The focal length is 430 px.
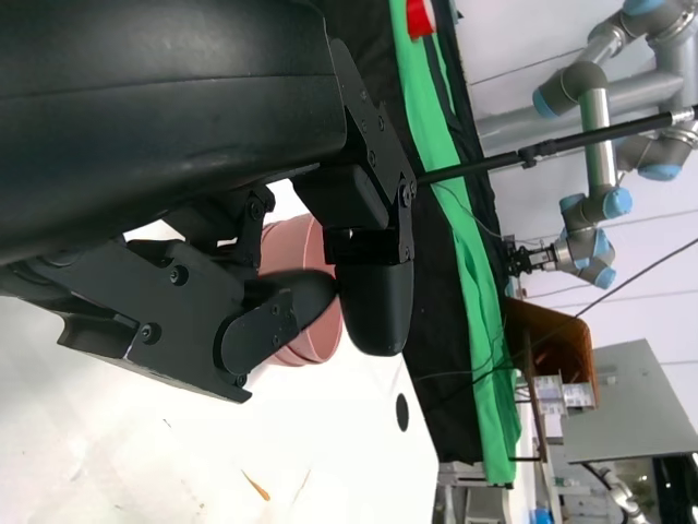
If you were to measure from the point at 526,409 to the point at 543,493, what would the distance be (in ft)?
1.607

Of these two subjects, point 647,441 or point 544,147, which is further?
point 647,441

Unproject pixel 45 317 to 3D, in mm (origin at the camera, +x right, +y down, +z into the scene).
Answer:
(-160, 28, 221)

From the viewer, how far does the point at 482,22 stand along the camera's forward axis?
168.6 cm

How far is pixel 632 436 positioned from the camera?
3.793ft

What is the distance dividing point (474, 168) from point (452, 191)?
9.0cm

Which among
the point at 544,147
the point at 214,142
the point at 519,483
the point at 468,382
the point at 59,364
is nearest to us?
the point at 214,142

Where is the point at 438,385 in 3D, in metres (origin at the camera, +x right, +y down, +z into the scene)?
(0.188, 0.276, 0.962)

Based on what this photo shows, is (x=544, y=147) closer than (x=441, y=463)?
Yes

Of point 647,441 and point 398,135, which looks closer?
point 398,135

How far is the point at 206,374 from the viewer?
0.312ft

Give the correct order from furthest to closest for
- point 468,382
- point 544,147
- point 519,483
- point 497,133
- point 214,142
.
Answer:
point 497,133
point 519,483
point 468,382
point 544,147
point 214,142

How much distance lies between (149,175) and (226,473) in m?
0.312

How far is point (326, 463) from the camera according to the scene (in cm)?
44.6

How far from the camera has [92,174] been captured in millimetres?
55

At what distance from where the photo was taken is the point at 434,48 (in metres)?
0.965

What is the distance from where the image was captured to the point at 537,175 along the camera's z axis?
1.717 meters

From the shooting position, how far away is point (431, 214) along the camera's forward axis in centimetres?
92.4

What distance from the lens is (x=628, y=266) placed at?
71.63 inches

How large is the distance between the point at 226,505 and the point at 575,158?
5.720ft

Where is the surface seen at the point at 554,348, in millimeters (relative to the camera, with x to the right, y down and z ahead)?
(480, 208, 1032)

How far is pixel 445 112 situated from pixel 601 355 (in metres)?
0.982
